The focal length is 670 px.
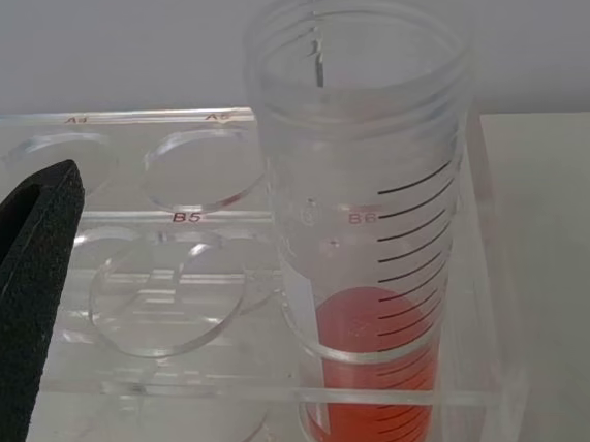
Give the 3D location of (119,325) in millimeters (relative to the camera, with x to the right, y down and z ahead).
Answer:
(-57, 34, 216)

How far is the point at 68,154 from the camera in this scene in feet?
0.962

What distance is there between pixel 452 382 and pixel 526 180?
102mm

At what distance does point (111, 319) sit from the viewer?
21.8 cm

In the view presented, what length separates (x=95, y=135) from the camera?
0.299m

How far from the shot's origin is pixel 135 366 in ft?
0.675

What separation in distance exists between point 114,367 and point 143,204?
7.4 centimetres

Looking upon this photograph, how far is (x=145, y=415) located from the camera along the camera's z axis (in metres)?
0.196

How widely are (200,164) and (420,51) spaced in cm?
10.2

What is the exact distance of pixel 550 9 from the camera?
258 mm

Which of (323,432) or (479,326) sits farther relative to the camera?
(479,326)

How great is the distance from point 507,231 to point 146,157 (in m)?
0.150

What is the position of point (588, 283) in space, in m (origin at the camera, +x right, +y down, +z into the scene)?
(0.100, 0.021, 0.228)

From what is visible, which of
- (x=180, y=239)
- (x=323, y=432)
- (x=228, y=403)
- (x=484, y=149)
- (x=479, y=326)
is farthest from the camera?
(x=484, y=149)

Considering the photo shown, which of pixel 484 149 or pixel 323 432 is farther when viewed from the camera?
pixel 484 149

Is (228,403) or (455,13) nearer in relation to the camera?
(228,403)

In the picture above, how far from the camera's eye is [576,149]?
0.276 metres

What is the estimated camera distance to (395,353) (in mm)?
119

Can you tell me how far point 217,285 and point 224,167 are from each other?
66 millimetres

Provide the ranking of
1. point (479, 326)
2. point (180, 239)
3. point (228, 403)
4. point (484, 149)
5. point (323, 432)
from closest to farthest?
point (323, 432), point (228, 403), point (479, 326), point (180, 239), point (484, 149)

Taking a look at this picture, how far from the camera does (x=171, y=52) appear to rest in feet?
0.921

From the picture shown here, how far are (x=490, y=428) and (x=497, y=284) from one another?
0.053m

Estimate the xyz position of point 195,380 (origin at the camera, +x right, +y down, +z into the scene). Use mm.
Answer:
(-29, 47, 199)
